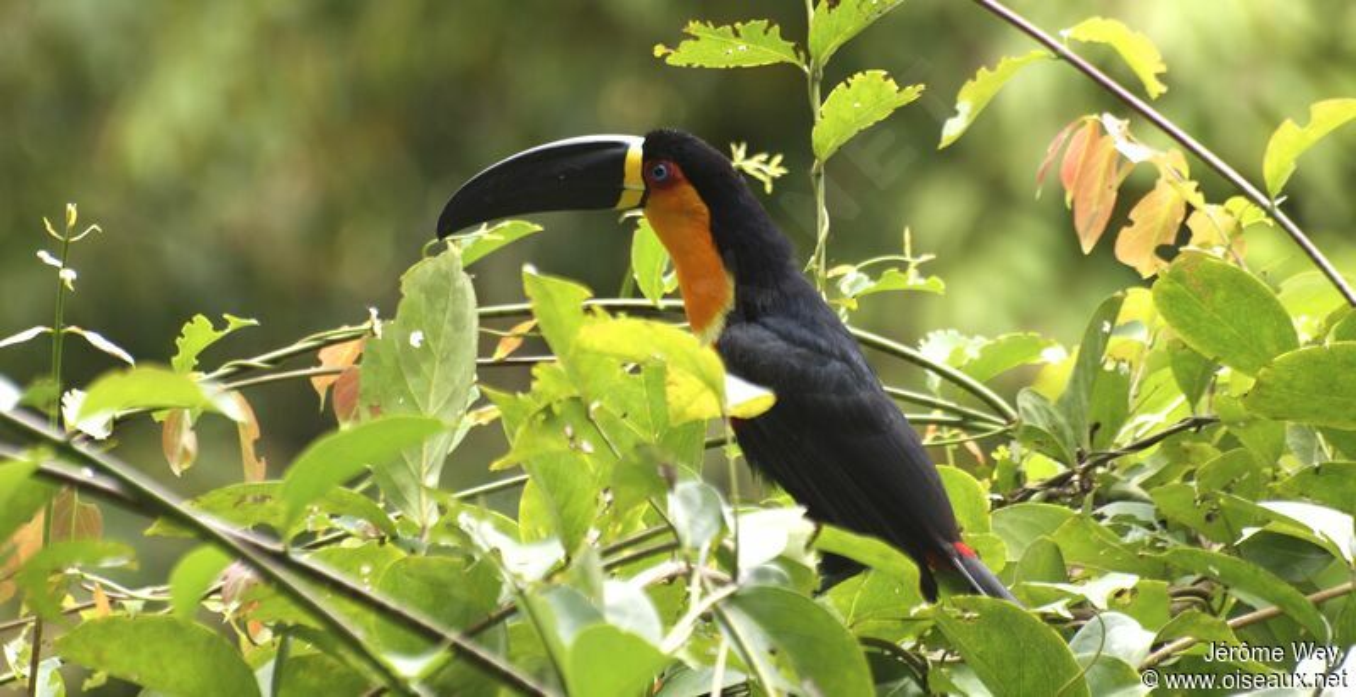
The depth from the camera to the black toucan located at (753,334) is 131.4 cm.
